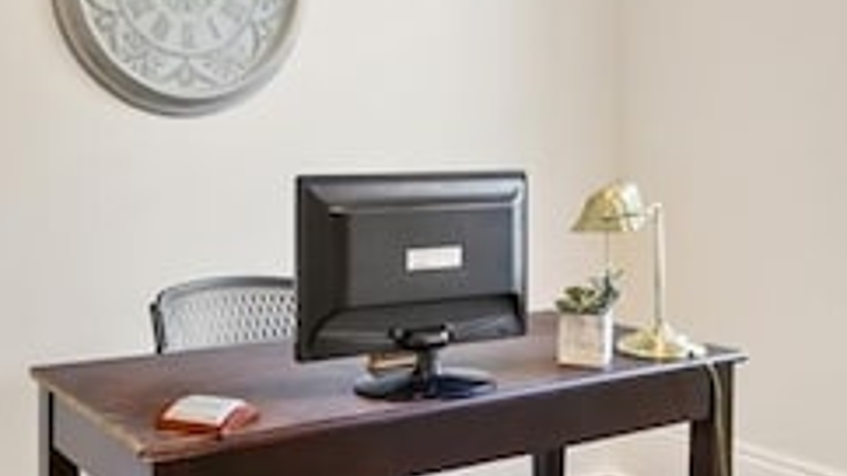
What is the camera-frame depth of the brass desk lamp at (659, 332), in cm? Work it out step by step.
Edges: (610, 183), (659, 362)
Real span across the view: about 37.6 cm
Span in the image = sqrt((659 - 610)^2 + (362 - 183)^2) = 186 px
Focal length: about 1170 px
Depth = focal length * real span / span in the image = 1170 * 37.6 / 186 = 236.5 cm
